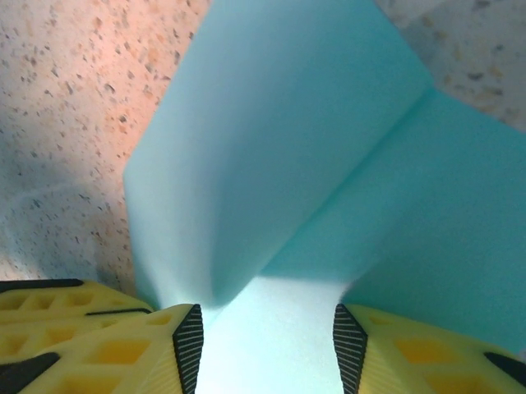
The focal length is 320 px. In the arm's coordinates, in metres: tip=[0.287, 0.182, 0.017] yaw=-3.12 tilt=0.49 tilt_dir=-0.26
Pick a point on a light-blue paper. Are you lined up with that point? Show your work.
Light-blue paper: at (302, 155)
Going straight down, the gripper lands at: (283, 300)
Gap right in the image ≈ 0.006 m
Gap up in the image ≈ 0.047 m
Image right, in the arm's axes = (cos(yaw), sin(yaw)) = (cos(-3.12), sin(-3.12)) = (-1.000, -0.022)
Image up, in the arm's axes = (-sin(yaw), cos(yaw)) = (0.022, -1.000)
Move = gap right × image right + gap up × image up = 0.006 × (-1.000, -0.022) + 0.047 × (0.022, -1.000) = (-0.005, -0.047) m
New position = tip + move = (0.287, 0.182) + (-0.005, -0.047) = (0.282, 0.135) m
Distance to move = √((-0.005)² + (-0.047)²) = 0.047 m
Lined up (within 0.02 m)? 0.047 ≥ 0.02, so no
